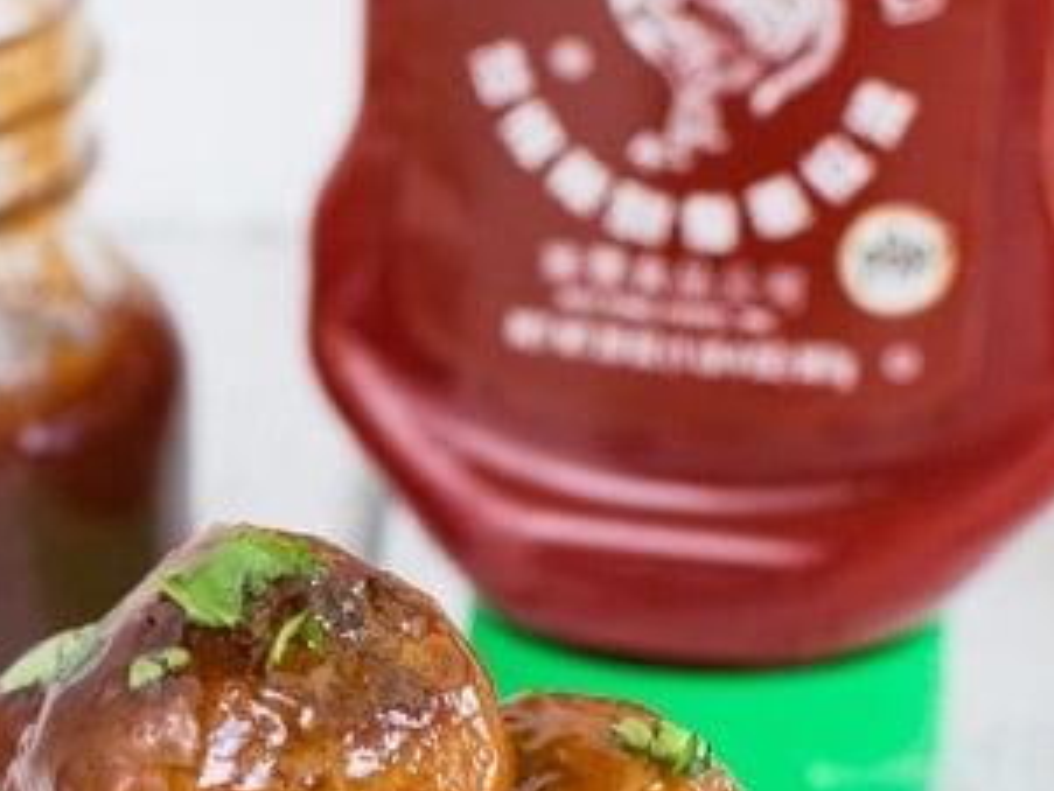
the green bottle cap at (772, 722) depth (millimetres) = 739
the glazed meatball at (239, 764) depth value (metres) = 0.498
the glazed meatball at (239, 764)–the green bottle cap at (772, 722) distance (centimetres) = 24.9
